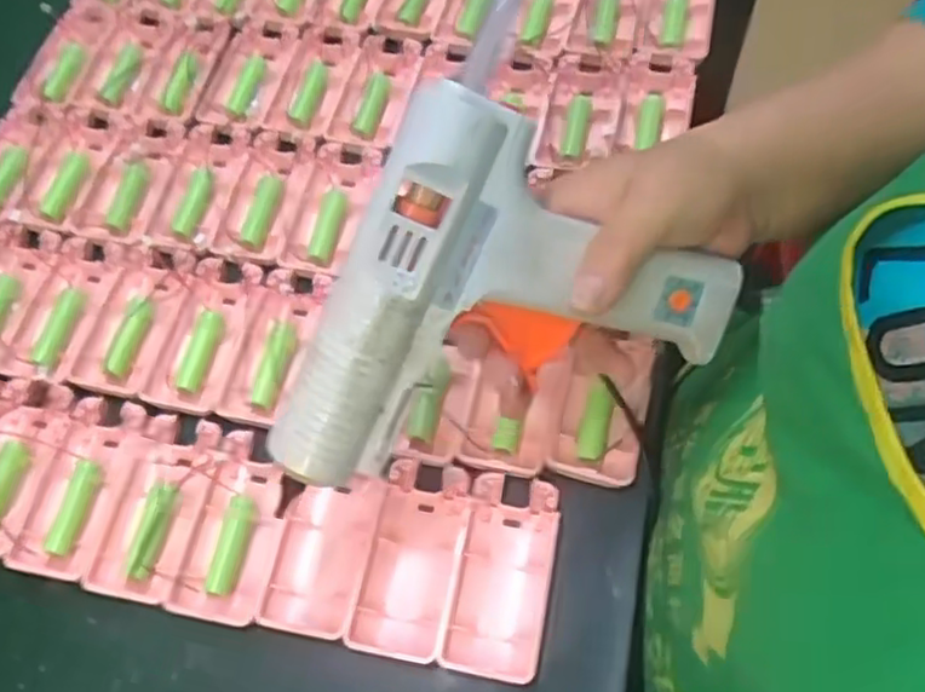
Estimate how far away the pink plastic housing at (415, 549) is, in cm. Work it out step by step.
Edges: (449, 467), (402, 661)
Real size ≈ 9.8 cm
Size in the image = √((449 - 402)² + (661 - 467)²) = 200 px
Focal length ≈ 820 px
Distance = focal length · real size / size in the image = 820 · 9.8 / 200 = 40.2 cm
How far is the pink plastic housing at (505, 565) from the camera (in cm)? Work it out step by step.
Edges: (535, 479), (496, 680)
Real size ≈ 10.0 cm
Size in the image = √((535 - 496)² + (680 - 479)²) = 205 px
Distance = focal length · real size / size in the image = 820 · 10.0 / 205 = 40.0 cm
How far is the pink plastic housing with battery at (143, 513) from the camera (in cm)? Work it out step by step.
Edges: (204, 419), (118, 597)
Real size ≈ 10.2 cm
Size in the image = √((204 - 118)² + (597 - 419)²) = 198 px
Distance = focal length · real size / size in the image = 820 · 10.2 / 198 = 42.2 cm
